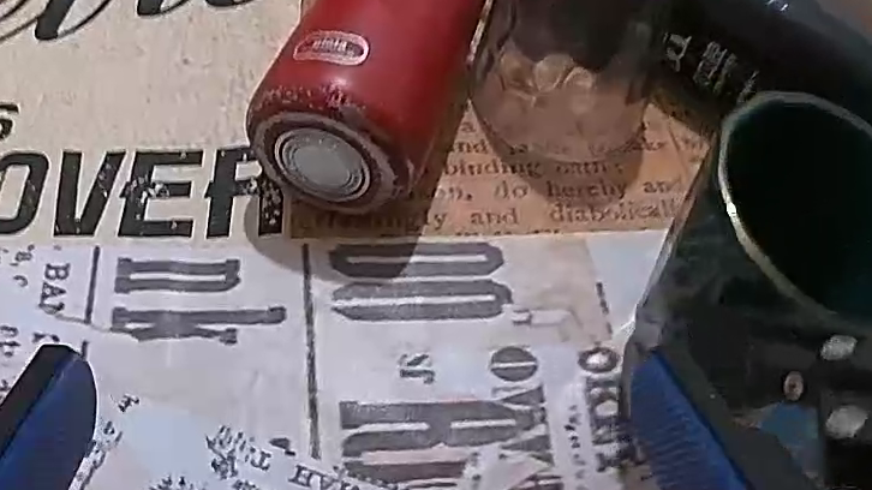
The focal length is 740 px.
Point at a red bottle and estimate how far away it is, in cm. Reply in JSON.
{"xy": [358, 94], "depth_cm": 21.5}
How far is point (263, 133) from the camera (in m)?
0.231
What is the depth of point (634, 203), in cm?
26.4
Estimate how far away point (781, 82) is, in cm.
25.7
